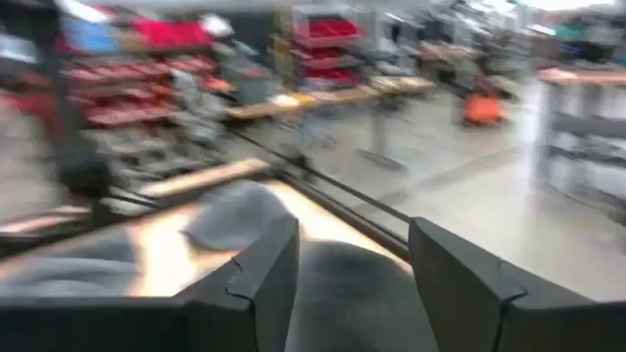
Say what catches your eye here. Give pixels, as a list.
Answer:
- dark hat [343, 285]

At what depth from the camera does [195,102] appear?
6.928 feet

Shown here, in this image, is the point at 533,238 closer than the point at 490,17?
Yes

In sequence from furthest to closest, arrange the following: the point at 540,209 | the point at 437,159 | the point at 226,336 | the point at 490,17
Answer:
the point at 490,17 → the point at 437,159 → the point at 540,209 → the point at 226,336

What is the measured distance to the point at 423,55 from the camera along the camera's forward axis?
13.166 feet

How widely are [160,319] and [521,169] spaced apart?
3.268 metres

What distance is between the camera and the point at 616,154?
2274 mm

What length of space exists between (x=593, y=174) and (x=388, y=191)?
5.059 ft

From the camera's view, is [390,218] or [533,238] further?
[390,218]

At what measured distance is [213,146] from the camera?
2.249 meters

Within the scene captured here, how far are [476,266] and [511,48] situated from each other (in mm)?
4732

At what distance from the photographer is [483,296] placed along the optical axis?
63 millimetres

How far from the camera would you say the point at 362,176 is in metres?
2.976

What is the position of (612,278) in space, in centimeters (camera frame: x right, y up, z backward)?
(143.4, -49.2, -154.2)

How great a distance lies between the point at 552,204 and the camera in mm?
2207

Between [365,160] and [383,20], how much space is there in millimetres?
1901

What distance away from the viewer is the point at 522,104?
453.2cm

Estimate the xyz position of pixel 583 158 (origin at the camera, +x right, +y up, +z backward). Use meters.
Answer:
(2.011, 0.130, -2.392)
